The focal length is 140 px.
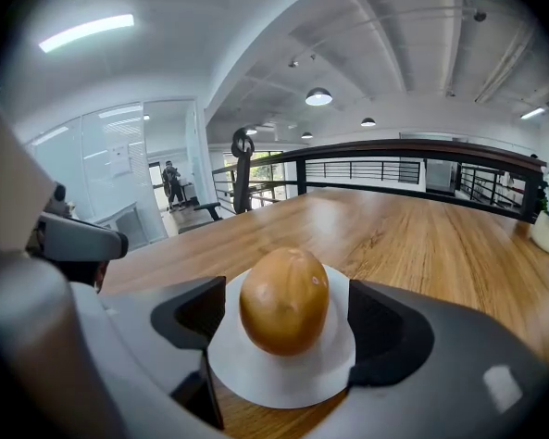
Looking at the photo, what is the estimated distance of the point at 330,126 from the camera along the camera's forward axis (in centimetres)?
513.7

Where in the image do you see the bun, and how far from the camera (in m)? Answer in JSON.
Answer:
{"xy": [285, 299], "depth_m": 0.072}

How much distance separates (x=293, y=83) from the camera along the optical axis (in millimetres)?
3020

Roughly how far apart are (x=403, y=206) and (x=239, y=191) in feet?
2.676

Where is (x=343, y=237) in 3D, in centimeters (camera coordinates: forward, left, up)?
(23.8, -12.7, -3.4)

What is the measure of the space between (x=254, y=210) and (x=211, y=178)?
2.387 meters

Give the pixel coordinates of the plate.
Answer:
(263,384)

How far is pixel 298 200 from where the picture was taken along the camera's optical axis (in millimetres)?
516

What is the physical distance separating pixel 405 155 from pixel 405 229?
1.513 feet

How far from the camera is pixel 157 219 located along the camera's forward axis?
2.012 meters

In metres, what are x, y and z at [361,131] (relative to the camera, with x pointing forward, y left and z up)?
(4.366, -3.453, 3.491)

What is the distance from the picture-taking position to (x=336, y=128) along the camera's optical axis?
498.1 centimetres

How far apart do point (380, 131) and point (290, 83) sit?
3715 millimetres

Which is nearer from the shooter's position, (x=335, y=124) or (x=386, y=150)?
(x=386, y=150)

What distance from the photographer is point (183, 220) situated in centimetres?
319.8

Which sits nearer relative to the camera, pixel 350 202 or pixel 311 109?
pixel 350 202

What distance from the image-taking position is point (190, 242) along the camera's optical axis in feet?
0.988

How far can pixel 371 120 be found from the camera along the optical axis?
3.244m

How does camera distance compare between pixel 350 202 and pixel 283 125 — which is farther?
pixel 283 125
